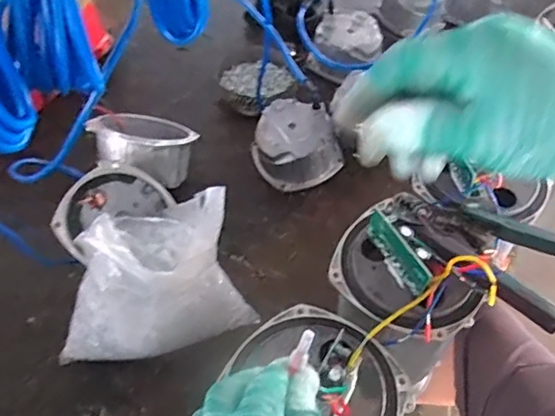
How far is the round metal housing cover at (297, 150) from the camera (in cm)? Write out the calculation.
Opposite edges: (292, 98), (292, 192)
Physical size ≈ 14.8 cm
Apparent size = 192 - 98 = 94 px
Focal length ≈ 500 px
Distance = focal length · physical size / apparent size = 500 · 14.8 / 94 = 78.7 cm
